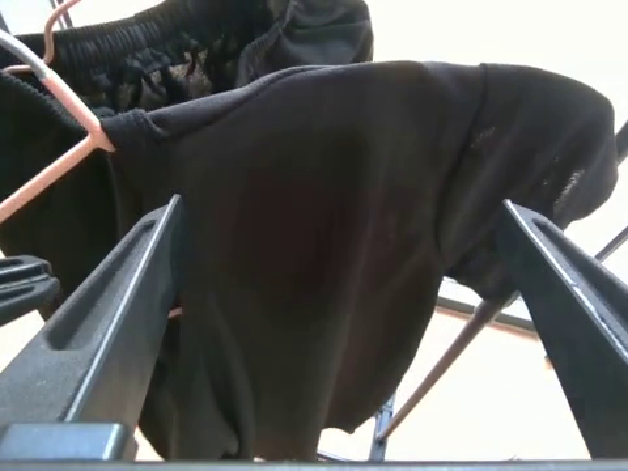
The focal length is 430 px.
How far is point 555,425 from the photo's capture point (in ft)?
3.78

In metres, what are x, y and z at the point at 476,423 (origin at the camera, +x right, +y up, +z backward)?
(0.447, -0.516, -1.147)

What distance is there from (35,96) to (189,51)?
143mm

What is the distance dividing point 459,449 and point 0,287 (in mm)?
1172

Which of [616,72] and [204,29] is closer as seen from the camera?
[204,29]

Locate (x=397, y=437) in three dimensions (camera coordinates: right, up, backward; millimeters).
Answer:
(219, -535, -1104)

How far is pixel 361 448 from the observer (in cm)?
108.2

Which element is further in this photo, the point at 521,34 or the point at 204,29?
the point at 521,34

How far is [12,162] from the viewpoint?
1.023ft

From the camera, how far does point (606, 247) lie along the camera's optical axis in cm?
104.0

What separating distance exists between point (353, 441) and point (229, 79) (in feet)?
3.24

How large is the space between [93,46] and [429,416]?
1.15m

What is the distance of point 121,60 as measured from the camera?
0.35 m

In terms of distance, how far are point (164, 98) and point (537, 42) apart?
73.6 cm

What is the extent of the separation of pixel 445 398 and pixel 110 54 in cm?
116.4

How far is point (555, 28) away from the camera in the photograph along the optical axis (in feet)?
2.51

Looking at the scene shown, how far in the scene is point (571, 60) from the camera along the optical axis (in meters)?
0.81

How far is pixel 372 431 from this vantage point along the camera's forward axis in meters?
1.10

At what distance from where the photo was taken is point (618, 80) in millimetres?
827

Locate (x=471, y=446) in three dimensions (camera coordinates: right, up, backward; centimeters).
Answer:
(41.9, -56.2, -110.9)
